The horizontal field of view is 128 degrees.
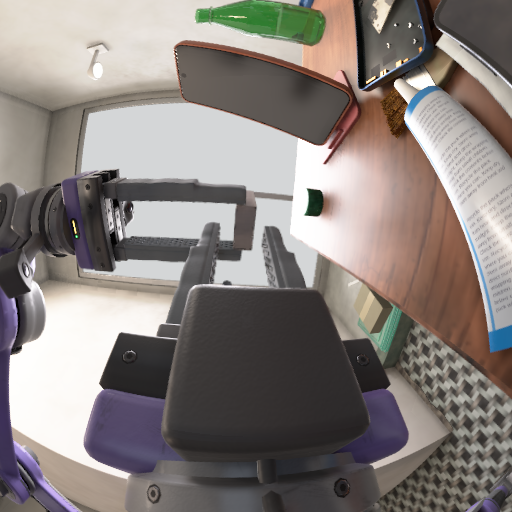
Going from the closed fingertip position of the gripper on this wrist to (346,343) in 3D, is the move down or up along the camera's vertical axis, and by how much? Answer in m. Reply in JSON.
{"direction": "down", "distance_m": 0.043}

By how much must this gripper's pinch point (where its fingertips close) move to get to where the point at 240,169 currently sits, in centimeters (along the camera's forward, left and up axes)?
(133.6, 9.6, 57.9)

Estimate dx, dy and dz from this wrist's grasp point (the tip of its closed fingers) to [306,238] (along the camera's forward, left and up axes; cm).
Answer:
(11.9, -7.5, 0.6)

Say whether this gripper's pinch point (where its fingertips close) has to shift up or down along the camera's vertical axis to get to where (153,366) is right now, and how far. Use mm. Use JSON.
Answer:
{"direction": "down", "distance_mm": 45}

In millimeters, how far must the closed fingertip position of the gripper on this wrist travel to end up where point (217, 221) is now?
1449

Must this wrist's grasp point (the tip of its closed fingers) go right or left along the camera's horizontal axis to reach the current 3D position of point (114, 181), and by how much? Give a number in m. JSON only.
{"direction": "left", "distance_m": 0.096}

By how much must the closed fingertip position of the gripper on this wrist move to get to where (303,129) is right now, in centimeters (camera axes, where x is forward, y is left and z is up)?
(3.2, -5.7, 10.8)

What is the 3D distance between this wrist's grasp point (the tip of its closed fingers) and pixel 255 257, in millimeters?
1495

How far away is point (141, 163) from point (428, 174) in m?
1.73

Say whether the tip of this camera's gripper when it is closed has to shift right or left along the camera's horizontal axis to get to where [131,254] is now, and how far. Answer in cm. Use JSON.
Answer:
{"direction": "left", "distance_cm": 9.3}

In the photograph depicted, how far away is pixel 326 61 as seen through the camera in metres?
0.20

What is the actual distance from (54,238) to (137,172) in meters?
1.58

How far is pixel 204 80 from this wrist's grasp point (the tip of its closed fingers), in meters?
0.16

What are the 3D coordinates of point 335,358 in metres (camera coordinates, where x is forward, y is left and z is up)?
(0.036, -0.014, -0.018)

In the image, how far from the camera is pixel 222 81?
16.9 centimetres

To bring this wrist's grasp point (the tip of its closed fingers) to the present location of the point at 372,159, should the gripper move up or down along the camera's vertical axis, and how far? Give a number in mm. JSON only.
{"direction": "up", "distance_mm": 53}

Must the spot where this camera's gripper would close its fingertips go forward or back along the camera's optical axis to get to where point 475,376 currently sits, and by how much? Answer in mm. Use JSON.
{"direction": "forward", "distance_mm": 295}

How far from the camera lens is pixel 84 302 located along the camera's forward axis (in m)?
1.28

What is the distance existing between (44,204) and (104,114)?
1.86 metres

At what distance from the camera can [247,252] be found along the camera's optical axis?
64.90 inches
